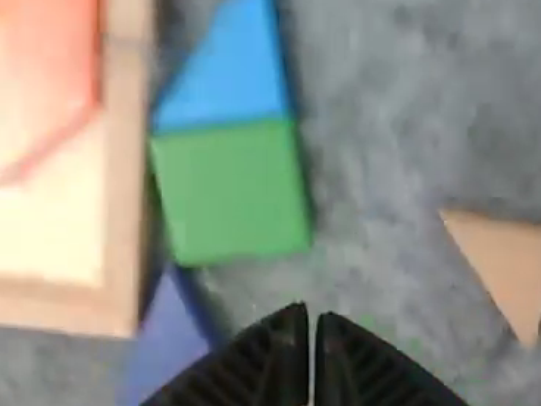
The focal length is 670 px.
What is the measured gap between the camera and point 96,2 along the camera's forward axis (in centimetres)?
15.1

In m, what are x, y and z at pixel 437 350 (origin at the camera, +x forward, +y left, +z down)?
(0.183, -0.047, 0.041)

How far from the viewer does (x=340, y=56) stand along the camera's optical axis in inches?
6.24

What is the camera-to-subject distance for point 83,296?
0.18 metres

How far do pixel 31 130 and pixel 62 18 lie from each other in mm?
28

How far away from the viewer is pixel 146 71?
0.511 feet

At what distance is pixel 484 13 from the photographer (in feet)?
0.50

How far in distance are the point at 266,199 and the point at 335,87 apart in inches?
1.26

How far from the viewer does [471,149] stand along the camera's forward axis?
0.16 m

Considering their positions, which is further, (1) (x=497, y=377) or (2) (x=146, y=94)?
(1) (x=497, y=377)

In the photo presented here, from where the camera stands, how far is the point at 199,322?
0.18 metres

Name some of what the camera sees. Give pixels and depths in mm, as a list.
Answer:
- blue triangle (231,53): 154 mm

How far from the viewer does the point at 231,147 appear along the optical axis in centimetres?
16.0

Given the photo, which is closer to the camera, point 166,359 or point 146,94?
point 146,94

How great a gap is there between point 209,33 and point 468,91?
0.06 m

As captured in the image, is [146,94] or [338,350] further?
[146,94]

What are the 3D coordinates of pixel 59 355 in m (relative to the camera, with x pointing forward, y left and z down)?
(0.194, 0.059, 0.043)
